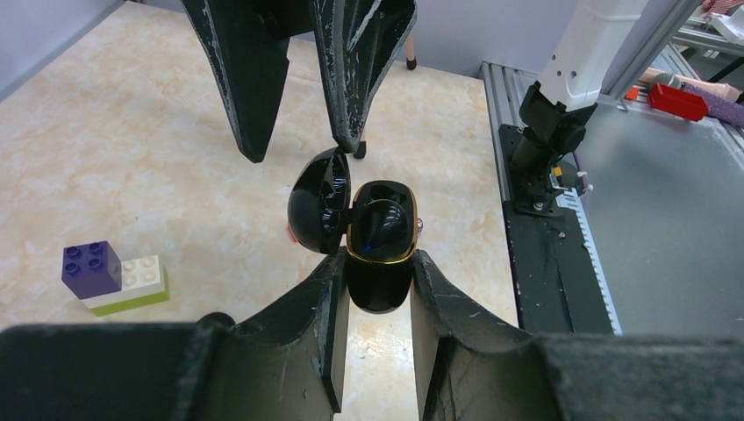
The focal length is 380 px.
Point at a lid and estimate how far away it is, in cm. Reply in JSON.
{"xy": [321, 190], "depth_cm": 12.6}
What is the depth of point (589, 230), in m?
0.551
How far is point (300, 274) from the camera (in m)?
0.431
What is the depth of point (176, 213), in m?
0.448
